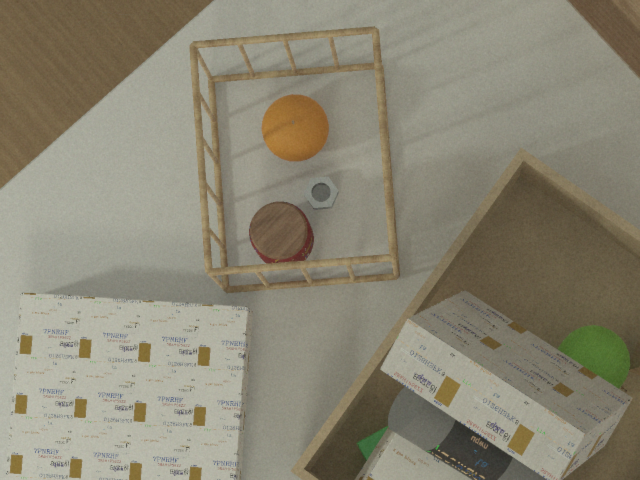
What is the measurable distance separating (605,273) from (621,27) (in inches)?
11.57

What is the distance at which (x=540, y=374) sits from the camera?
7.797 ft

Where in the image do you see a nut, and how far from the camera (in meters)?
(326,203), 2.579 meters

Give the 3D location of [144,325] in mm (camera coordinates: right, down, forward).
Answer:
(-181, 88, 2525)

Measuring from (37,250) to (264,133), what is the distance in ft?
0.904

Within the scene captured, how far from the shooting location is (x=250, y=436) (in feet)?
8.441

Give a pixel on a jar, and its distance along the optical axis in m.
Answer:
(281, 233), 2.497 m

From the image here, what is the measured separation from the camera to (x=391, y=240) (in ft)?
7.819

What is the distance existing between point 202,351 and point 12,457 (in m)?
0.223

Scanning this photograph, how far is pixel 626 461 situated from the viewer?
2.548 m

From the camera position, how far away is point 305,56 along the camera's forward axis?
2614 millimetres

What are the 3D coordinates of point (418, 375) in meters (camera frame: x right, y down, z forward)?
(0.094, 0.130, 2.348)

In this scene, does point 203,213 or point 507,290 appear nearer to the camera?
point 203,213

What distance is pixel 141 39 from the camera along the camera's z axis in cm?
333.4

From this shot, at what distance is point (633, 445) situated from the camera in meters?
2.550

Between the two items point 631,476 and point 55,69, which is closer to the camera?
point 631,476

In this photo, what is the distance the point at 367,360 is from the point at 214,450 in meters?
0.194

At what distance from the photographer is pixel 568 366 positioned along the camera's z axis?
2.434m

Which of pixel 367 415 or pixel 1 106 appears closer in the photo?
pixel 367 415
